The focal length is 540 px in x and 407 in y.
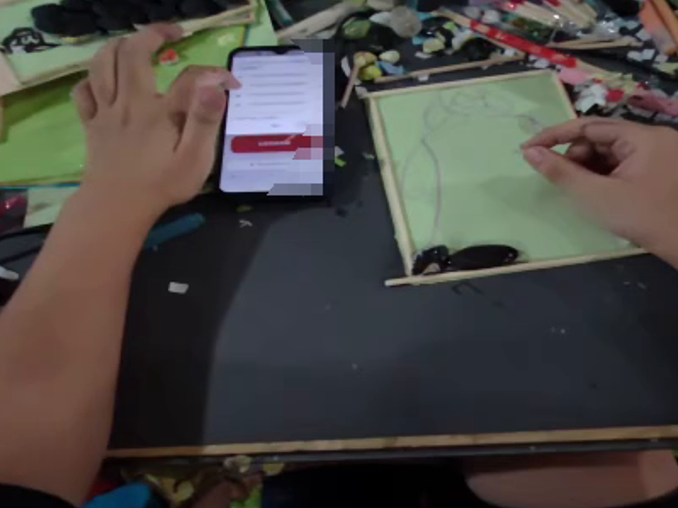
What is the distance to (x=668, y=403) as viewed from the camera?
0.27 m

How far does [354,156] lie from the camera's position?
400 millimetres

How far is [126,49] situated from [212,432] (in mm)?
304

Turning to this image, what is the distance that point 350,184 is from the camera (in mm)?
387

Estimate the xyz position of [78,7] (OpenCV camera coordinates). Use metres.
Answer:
(-0.209, -0.267, 0.505)

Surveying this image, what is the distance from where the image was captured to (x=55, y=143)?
1.460 ft

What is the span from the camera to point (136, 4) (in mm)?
493

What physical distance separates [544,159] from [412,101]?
5.65 inches

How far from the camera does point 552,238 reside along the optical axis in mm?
332

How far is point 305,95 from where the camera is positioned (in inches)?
15.83

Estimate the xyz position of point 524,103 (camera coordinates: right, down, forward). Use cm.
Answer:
(13.9, -14.6, 39.5)

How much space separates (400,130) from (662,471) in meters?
0.38

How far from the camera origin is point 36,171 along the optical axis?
43.5 cm

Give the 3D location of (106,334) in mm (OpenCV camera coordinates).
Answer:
(-127, 61, 319)

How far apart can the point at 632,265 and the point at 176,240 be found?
302 mm

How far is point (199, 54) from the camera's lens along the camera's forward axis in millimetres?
464

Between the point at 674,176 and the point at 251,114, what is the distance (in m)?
0.28
